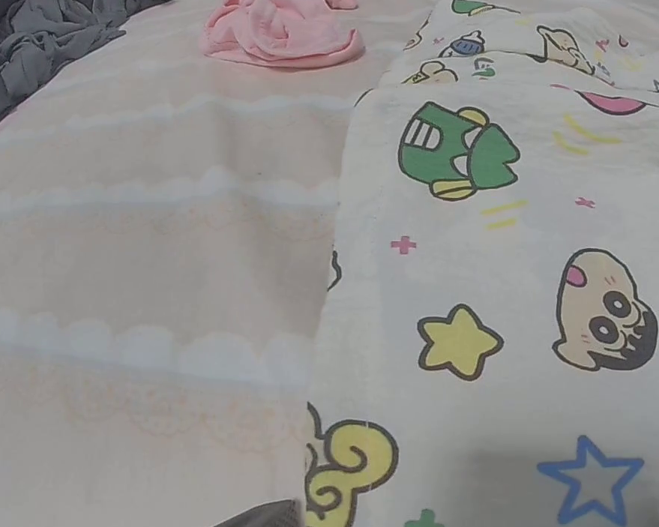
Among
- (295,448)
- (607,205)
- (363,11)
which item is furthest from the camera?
(363,11)

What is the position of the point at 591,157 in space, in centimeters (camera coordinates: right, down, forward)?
(10.5, -4.9, 13.6)

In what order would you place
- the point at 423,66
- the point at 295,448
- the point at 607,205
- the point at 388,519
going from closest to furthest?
1. the point at 388,519
2. the point at 295,448
3. the point at 607,205
4. the point at 423,66

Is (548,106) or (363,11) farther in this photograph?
(363,11)

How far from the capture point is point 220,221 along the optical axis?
16.6 centimetres

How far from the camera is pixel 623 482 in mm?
67

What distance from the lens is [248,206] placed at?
0.168 m

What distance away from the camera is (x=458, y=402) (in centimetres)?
9.0

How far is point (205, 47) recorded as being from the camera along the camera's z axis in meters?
0.308

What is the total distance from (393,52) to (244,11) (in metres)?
0.128

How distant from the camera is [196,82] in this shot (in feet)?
0.893

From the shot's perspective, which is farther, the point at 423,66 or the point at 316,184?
the point at 423,66

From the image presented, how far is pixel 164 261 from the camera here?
0.159 metres

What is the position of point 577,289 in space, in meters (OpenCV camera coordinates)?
(0.076, 0.007, 0.104)

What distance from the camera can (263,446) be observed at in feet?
0.338

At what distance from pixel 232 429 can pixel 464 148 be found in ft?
0.416

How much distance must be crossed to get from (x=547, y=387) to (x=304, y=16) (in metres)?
0.322

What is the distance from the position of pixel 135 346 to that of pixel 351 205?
0.296ft

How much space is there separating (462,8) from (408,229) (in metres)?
0.198

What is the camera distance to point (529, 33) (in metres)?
0.187

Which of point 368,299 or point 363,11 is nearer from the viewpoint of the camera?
point 368,299

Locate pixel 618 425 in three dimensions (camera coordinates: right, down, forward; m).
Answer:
(0.073, 0.042, 0.076)

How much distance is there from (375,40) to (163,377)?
260 millimetres
